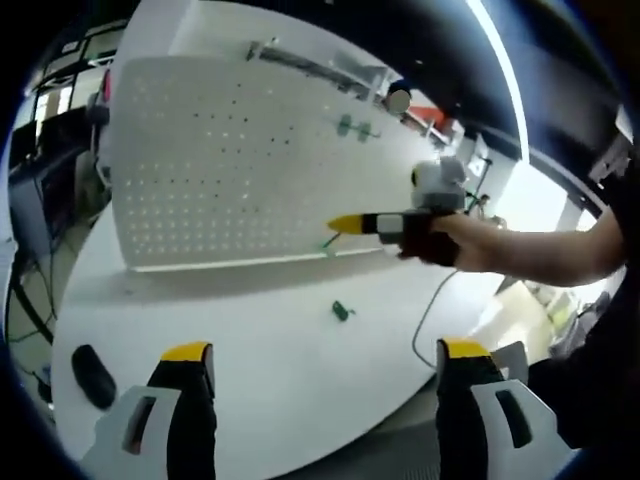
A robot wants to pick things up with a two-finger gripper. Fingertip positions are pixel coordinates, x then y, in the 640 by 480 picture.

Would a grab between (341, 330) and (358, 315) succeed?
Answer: No

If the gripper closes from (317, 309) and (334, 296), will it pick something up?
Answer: No

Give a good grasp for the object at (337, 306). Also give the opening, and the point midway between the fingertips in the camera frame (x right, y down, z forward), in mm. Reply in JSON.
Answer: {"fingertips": [[330, 320], [347, 306]], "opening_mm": 57, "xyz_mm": [30, 133, 394]}

